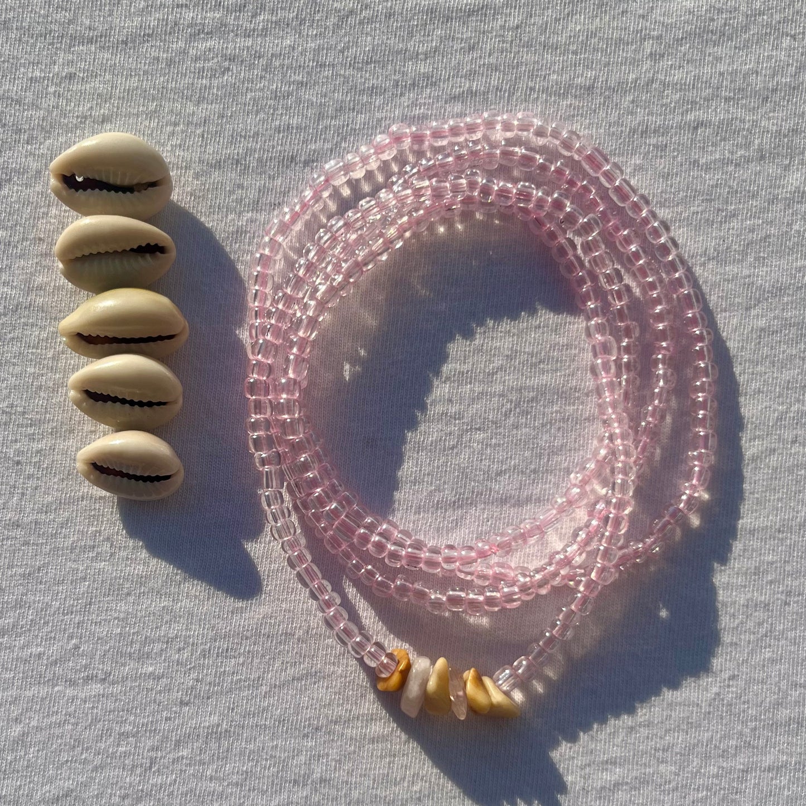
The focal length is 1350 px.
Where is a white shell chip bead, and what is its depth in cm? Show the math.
Position in the image: (415, 686)
Opposite edges: (407, 715), (423, 657)
Apparent size = √((423 - 407)² + (715 - 657)²) = 60 px
True size ≈ 1.0 cm
Depth = focal length · true size / apparent size = 1350 · 1.0 / 60 = 22.5 cm
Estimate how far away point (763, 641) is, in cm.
23.3
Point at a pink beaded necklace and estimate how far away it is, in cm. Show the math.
Position in the image: (608, 300)
Opposite edges: (458, 712), (511, 117)
Apparent size = √((511 - 458)² + (712 - 117)²) = 597 px
True size ≈ 10.3 cm
Depth = focal length · true size / apparent size = 1350 · 10.3 / 597 = 23.3 cm
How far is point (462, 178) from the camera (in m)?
0.234
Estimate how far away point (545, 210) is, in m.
0.234
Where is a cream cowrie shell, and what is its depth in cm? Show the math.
Position in the image: (125, 324)
Opposite edges: (59, 327), (186, 322)
Apparent size = √((186 - 59)² + (327 - 322)²) = 127 px
True size ≈ 2.1 cm
Depth = focal length · true size / apparent size = 1350 · 2.1 / 127 = 22.3 cm
